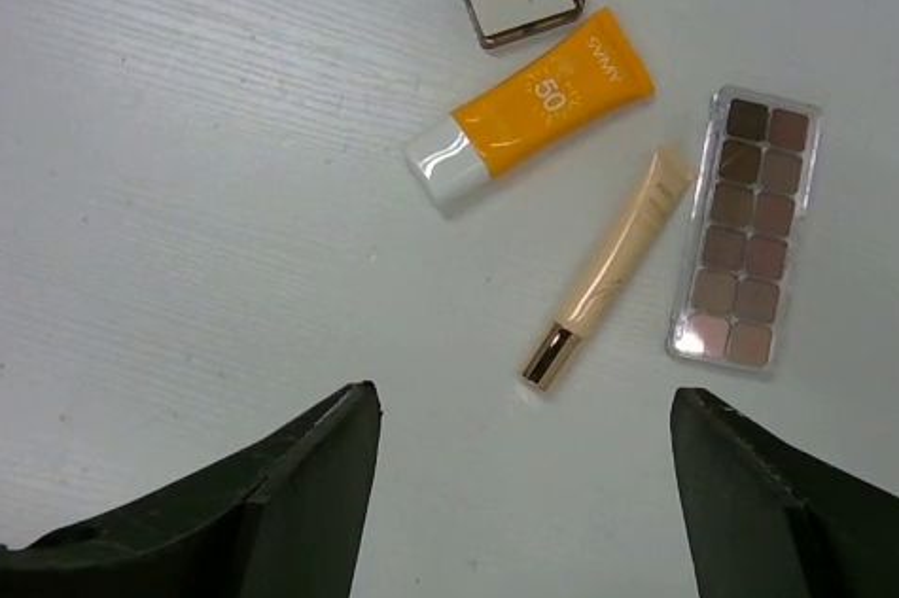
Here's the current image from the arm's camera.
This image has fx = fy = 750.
How long is the eyeshadow palette in actual size? -> About 128 millimeters
Would the eyeshadow palette go between two walls 110 millimeters apart? Reply YES or NO. -> YES
What is the Euclidean distance between the eyeshadow palette at pixel (761,139) and the beige tube at pixel (655,195)? -> About 62 millimeters
